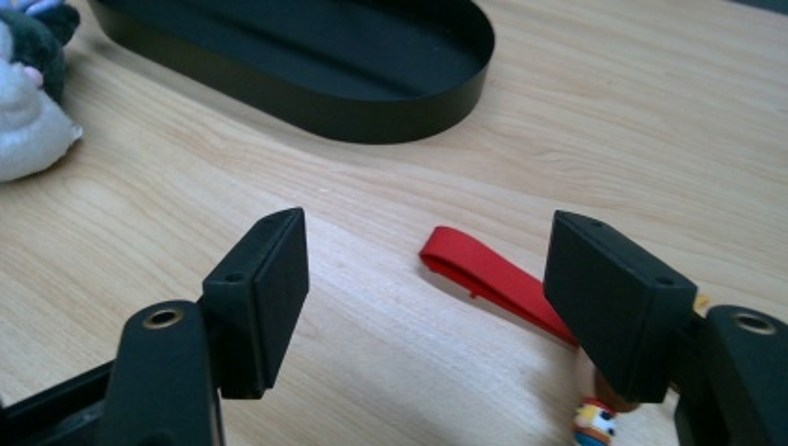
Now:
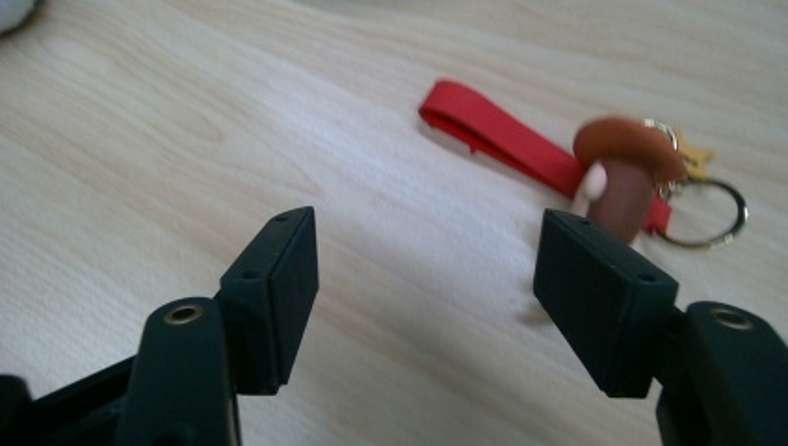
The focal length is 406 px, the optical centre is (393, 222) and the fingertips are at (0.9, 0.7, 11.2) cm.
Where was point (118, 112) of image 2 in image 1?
[124, 250]
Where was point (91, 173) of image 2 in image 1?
[86, 312]
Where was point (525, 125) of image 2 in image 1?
[521, 269]
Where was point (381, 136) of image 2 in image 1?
[383, 279]
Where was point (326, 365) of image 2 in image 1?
out of view
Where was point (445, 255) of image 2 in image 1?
[448, 409]
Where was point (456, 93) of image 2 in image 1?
[453, 239]
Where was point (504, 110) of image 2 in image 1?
[501, 256]
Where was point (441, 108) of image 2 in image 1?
[439, 253]
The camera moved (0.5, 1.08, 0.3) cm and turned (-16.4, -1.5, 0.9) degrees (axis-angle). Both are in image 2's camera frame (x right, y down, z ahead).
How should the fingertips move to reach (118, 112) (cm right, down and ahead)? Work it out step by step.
Match in image 1: (124, 250)
Lens distortion: small, but there's too little parallax to triangulate reliably
Depth by eye ≈ 17.1 cm
Right of the camera = (x − centre x) × depth ÷ focal length = (118 − 393) × 17.1 ÷ 406 = -11.6 cm
Down from the camera = (y − centre y) × depth ÷ focal length = (112 − 222) × 17.1 ÷ 406 = -4.6 cm
Offset = (right, down, depth) − fingertips = (-11.6, -4.6, 17.1) − (0.9, 0.7, 11.2) = (-12.5, -5.3, 5.9) cm
Between the fingers? no
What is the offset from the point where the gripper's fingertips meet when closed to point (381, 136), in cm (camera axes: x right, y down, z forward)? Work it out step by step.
Match in image 1: (383, 279)
Lens distortion: small
Without the rotation = (383, 279) rotated by (16.4, 1.5, -0.9) degrees = (394, 162)
Shift in y = 162 − 136 = 26 px
Pixels from centre = 162 − 222 = -60 px
Depth = (focal length × move down − pixels from centre × move ahead) ÷ shift = (406 × 1.08 − (-60) × 0.3) ÷ 26 = (438.48 − (-18)) ÷ 26 = 456.48 ÷ 26 = 17.6 cm
Right of the camera = (x − centre x) × depth ÷ focal length = (381 − 393) × 17.6 ÷ 406 = -0.5 cm
Down from the camera = (y − centre y) × depth ÷ focal length = (136 − 222) × 17.6 ÷ 406 = -3.7 cm
Offset = (right, down, depth) − fingertips = (-0.5, -3.7, 17.6) − (0.9, 0.7, 11.2) = (-1.4, -4.4, 6.4) cm
Between the fingers? no
